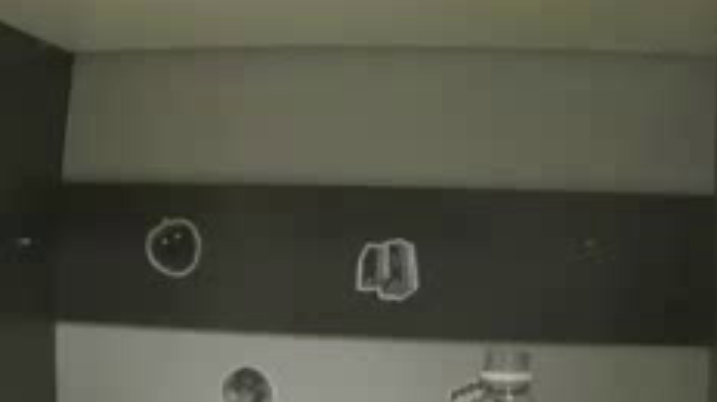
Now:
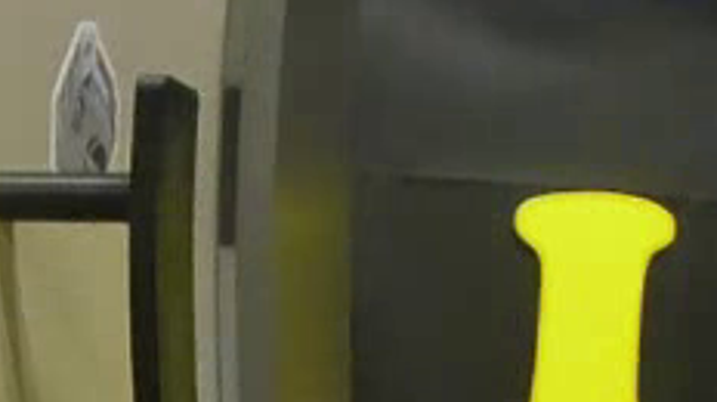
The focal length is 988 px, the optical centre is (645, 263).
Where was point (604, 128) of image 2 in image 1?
out of view
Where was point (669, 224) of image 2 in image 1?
out of view
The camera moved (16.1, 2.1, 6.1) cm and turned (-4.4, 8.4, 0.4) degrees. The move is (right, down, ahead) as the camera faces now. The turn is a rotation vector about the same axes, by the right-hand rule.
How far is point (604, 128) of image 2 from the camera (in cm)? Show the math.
Same point in image 1: out of view, so can't triangulate
Estimated depth ~ 102.6 cm
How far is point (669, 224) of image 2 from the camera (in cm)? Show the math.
Same point in image 1: out of view, so can't triangulate
Estimated depth ~ 106.0 cm
